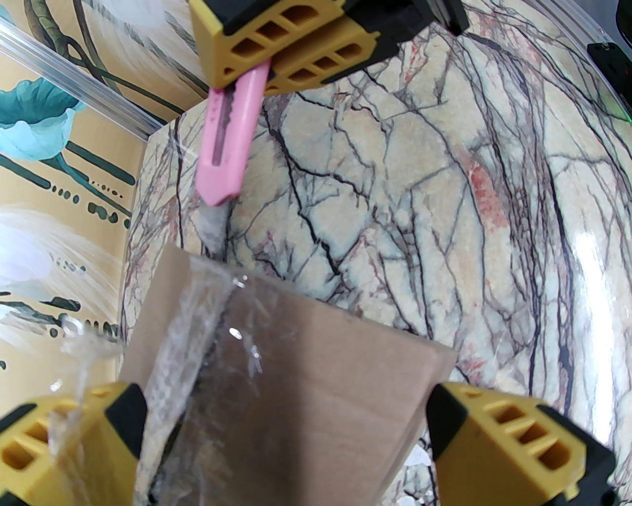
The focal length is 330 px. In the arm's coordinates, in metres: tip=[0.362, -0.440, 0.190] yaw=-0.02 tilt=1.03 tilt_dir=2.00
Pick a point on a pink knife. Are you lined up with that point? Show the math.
Pink knife: at (226, 144)
Where the gripper would land if it went straight down: (404, 375)
Error right in the image ≈ -0.011 m
Error up in the image ≈ 0.089 m
Image right, in the arm's axes = (cos(yaw), sin(yaw)) = (cos(-0.02), sin(-0.02)) = (1.000, -0.020)
Image up, in the arm's axes = (-sin(yaw), cos(yaw)) = (0.020, 1.000)
Move = error right × image right + error up × image up = -0.011 × (1.000, -0.020) + 0.089 × (0.020, 1.000) = (-0.009, 0.089) m
Target = tip + move = (0.362, -0.440) + (-0.009, 0.089) = (0.353, -0.351) m
Length of the move = √((-0.009)² + 0.089²) = 0.089 m
Lined up (within 0.02 m)? 0.089 ≥ 0.02, so no
